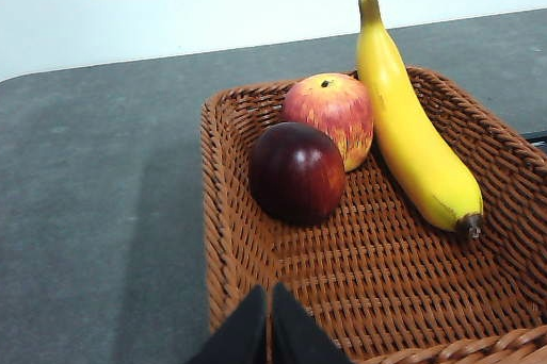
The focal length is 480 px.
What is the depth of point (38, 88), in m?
0.626
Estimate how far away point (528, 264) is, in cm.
26.3
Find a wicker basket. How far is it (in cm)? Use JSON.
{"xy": [368, 278], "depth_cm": 28.1}
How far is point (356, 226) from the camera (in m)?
0.321
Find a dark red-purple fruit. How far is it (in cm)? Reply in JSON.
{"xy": [298, 170], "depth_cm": 29.6}
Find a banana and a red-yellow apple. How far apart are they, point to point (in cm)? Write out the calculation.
Banana: at (412, 134), depth ≈ 33.4 cm
Red-yellow apple: at (331, 113), depth ≈ 33.7 cm
Difference in the image plane ≈ 5.7 cm
Depth difference = 33.7 - 33.4 = 0.3 cm
Straight-line distance = √(difference in the image plane² + depth difference²) = √(5.7² + 0.3²) = 5.7 cm
